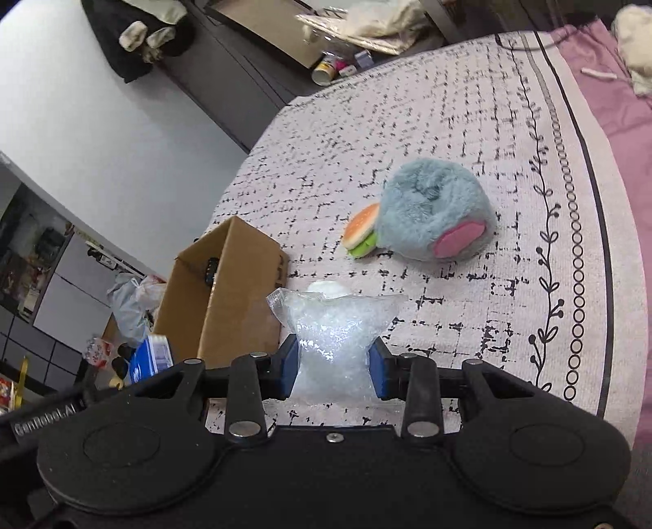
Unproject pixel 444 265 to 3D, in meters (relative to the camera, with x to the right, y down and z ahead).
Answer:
(0.095, -0.003, 0.251)

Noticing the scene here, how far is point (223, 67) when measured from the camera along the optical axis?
1.178 meters

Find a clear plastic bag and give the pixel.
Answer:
[334,325]

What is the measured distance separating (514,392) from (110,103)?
1.734 meters

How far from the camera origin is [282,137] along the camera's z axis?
63.7cm

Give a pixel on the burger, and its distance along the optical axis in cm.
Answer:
(361, 235), 28.1 cm

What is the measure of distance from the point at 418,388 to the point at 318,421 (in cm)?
20.1

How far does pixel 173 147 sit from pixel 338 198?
1.410 meters

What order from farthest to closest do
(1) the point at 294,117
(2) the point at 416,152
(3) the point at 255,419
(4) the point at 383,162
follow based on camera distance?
(1) the point at 294,117, (4) the point at 383,162, (2) the point at 416,152, (3) the point at 255,419

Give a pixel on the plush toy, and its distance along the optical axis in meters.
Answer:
[432,211], 0.213 meters

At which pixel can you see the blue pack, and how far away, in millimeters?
[149, 360], 154 millimeters

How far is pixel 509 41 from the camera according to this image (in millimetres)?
358

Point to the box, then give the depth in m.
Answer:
(236, 284), 0.301 m

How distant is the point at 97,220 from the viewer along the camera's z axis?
108.5cm

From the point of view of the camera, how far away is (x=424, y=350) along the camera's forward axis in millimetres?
225

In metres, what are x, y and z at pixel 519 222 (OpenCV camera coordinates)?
(0.161, -0.040, 0.228)

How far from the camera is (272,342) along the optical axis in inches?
12.37

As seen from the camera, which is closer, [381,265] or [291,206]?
[381,265]

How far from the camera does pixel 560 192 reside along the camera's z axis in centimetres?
21.5

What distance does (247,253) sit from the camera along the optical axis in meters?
0.329

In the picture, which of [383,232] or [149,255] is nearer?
[383,232]

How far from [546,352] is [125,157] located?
64.94 inches
